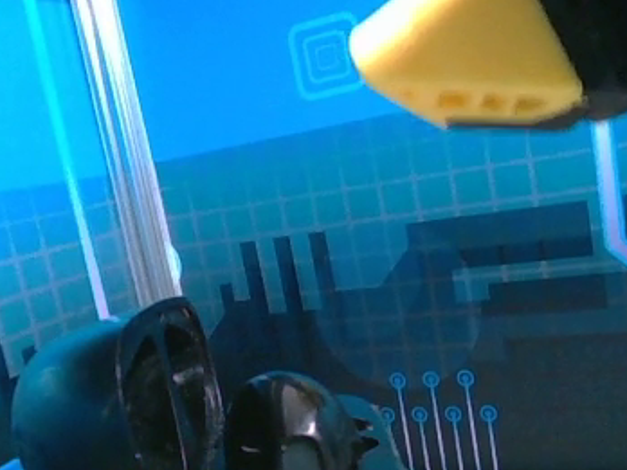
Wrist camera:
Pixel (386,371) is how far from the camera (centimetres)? I'd say 75.0 centimetres.
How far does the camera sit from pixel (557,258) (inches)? Pixel (557,258) sits about 25.9 inches away.
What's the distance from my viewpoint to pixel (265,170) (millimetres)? Pixel (265,170) sits about 764 millimetres away.
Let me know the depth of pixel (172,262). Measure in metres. About 0.826 metres.
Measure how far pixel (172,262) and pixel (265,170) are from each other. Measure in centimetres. Around 16.6 centimetres, point to point.
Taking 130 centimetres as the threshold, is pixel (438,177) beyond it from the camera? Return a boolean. False
